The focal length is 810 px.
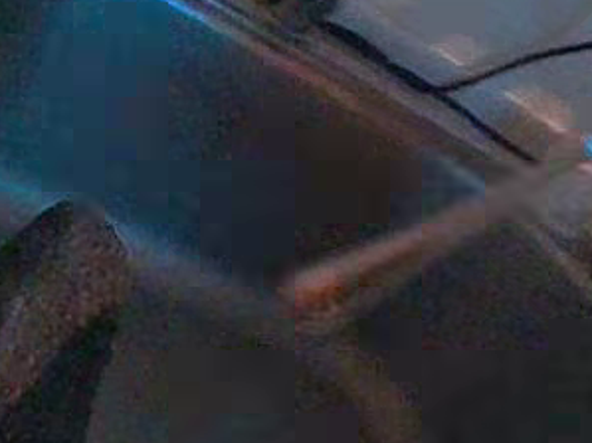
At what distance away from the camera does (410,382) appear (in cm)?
58.2

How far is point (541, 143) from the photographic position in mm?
659

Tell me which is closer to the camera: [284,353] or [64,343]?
[64,343]

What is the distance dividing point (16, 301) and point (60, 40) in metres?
0.403

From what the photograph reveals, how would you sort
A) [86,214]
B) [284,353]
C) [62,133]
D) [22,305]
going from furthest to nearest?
[284,353], [62,133], [86,214], [22,305]

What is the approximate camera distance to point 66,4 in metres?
0.437

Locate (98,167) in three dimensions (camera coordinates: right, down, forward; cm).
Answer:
(-12.3, -3.4, 49.3)

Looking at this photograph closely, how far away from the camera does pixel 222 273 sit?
550 mm

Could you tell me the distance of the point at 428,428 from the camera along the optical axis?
1.858 feet

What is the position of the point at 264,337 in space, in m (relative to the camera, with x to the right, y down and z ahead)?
(-0.023, 0.081, 0.565)

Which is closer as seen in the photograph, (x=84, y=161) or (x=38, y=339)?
(x=38, y=339)

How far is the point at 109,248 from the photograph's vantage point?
98mm

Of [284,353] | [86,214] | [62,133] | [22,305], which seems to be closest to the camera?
[22,305]

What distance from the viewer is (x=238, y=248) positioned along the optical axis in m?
0.546

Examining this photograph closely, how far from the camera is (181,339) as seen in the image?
516 mm

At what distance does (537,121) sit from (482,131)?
0.202ft

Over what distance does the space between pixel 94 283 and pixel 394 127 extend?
0.456 m

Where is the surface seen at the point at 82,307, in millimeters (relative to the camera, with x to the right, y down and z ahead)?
(-24, 9, 88)

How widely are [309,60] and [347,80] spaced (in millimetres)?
32

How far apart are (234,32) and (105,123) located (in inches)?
3.75

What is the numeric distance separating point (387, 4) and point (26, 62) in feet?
0.875

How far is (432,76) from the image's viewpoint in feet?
2.005
